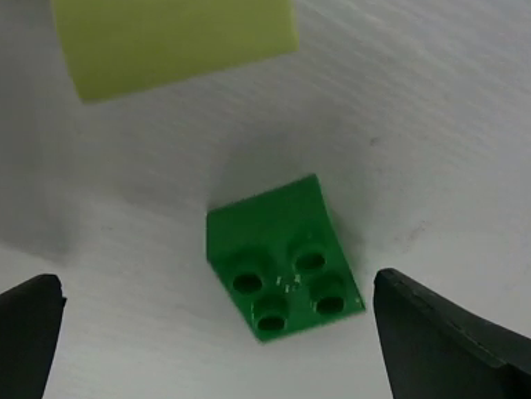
Pushing the small dark green lego near (284, 258) to the pale yellow-green lego near (170, 10) moves it, in depth from the camera, closer
The correct sideways move for the gripper to line up with the small dark green lego near (284, 258) is to the right.
To place the pale yellow-green lego near (170, 10) at the small dark green lego near (284, 258), the robot would have to move it horizontally to the right in the image.
In image terms, the vertical direction the small dark green lego near (284, 258) must move to reach the pale yellow-green lego near (170, 10) is up.
